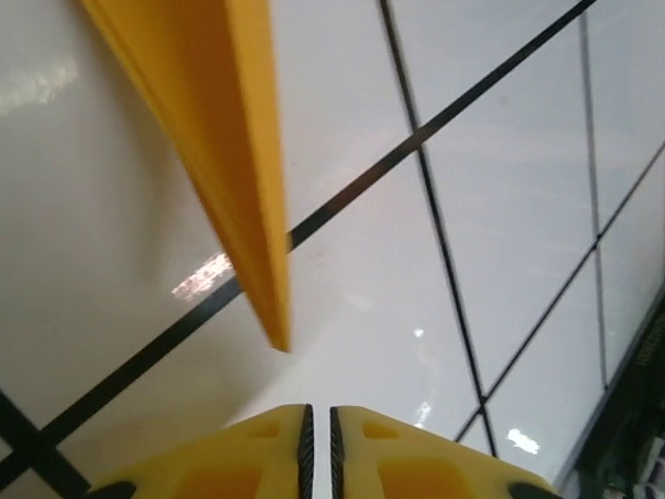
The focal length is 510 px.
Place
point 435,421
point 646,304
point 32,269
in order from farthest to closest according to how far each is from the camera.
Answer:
point 646,304
point 435,421
point 32,269

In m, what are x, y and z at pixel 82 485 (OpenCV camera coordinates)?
(-0.041, 0.038, 0.080)

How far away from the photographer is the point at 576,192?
0.656 ft

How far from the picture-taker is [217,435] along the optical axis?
0.077 meters

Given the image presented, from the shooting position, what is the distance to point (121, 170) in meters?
0.076

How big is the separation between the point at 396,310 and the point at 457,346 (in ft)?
0.120

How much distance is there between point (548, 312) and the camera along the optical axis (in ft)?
0.661

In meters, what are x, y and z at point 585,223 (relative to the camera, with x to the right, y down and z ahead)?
(0.105, -0.011, 0.213)

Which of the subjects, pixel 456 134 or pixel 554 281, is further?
pixel 554 281

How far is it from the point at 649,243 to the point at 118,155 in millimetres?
298

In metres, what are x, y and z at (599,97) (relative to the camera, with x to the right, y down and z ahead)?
(0.105, -0.060, 0.199)

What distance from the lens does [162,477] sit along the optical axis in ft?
0.211

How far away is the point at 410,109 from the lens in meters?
0.120

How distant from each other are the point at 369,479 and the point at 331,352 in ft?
0.172

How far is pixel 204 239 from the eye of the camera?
0.088 m

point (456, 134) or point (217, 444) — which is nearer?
point (217, 444)

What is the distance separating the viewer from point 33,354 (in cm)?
7.1

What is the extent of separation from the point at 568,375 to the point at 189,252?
0.674ft

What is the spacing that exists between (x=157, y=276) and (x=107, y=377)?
0.70 inches

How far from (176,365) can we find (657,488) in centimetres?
38.1

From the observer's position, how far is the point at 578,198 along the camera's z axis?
20.2cm

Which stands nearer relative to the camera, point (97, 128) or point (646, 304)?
point (97, 128)

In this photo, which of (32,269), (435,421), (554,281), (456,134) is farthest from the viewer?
(554,281)
